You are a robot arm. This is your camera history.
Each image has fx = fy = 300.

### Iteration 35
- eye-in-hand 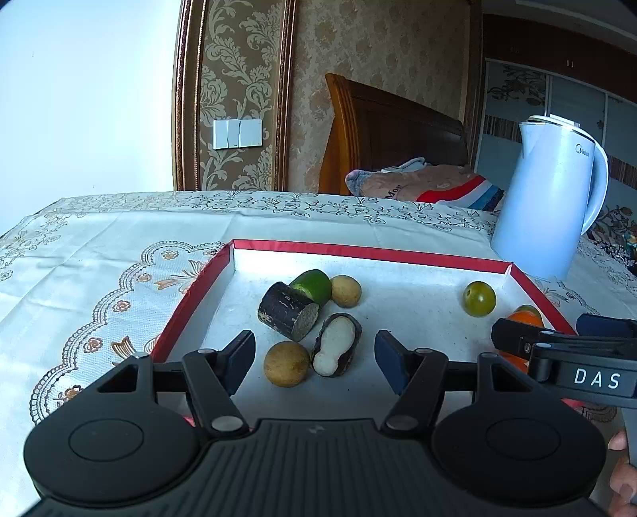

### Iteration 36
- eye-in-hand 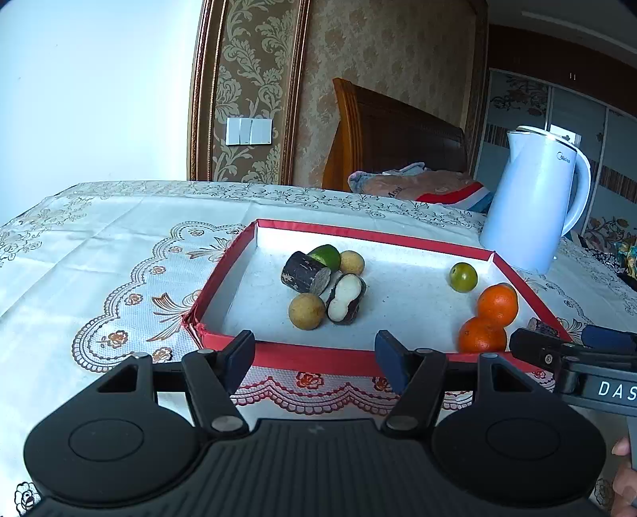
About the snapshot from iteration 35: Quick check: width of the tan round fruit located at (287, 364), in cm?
2.8 centimeters
